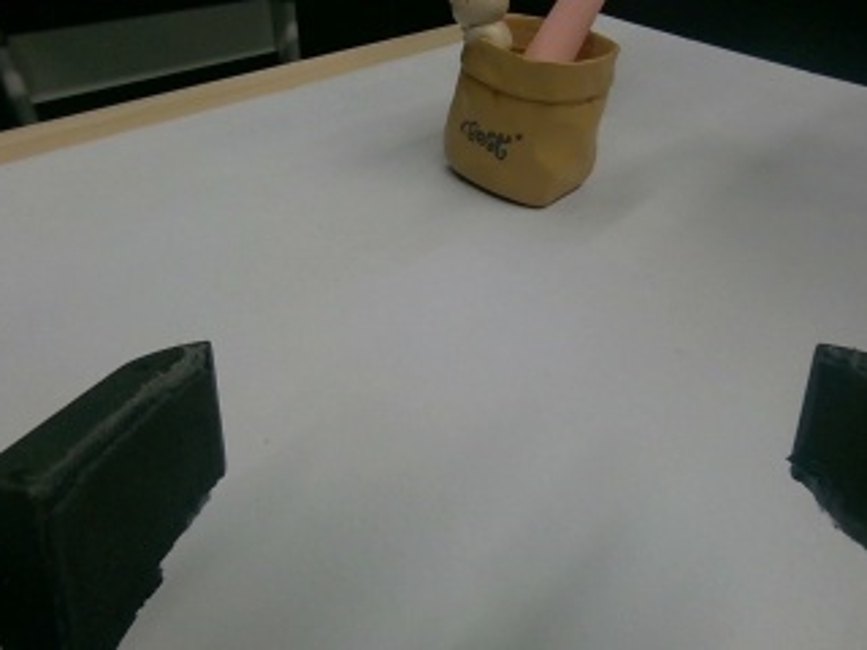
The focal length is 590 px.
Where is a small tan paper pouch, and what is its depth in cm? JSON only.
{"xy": [521, 134], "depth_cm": 29.3}
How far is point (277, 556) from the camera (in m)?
0.166
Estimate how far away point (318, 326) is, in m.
0.239
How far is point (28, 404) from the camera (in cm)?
19.8
